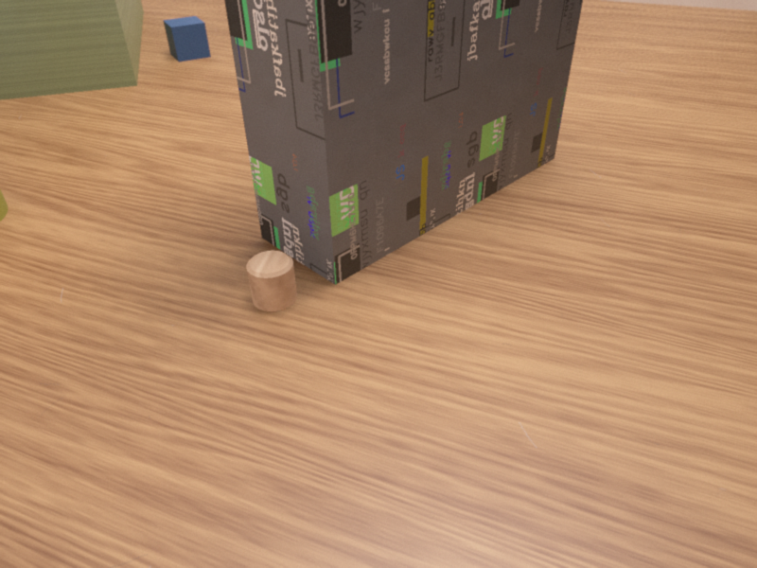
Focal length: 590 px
Tell me how far into the scene the block seen at (187, 38) sits, measured from the camera. In cm, please. Number only. -> 57.0
Find how much deeper pixel (486, 227) is than the cylinder seen at (272, 280) in this image. In cm, please. Number only. -> 6.8
Tell me how far into the scene pixel (541, 152) sits, measured from the camera. In cm, please. Number only. -> 37.6
How far is pixel (254, 173) from me, looking through this camera? In cm, please. Number only. -> 29.3
What's the straight distance from the block seen at (187, 38) over to the cylinder seen at (272, 280)? In cm, please. Number only. -> 41.6
